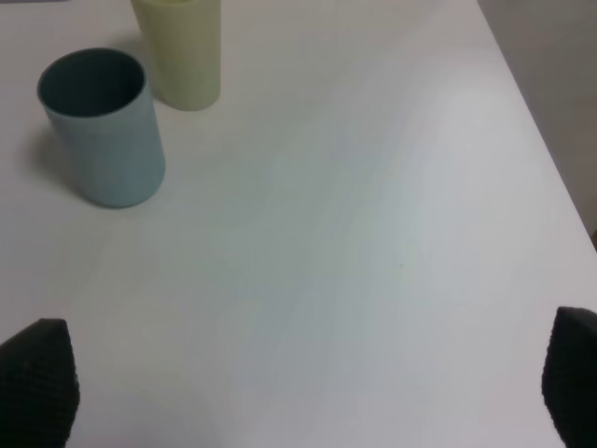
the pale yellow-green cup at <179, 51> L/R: Left
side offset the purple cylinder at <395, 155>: Purple cylinder not visible
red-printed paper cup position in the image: Not in this picture
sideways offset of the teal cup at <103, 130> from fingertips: Left by 12.4 cm
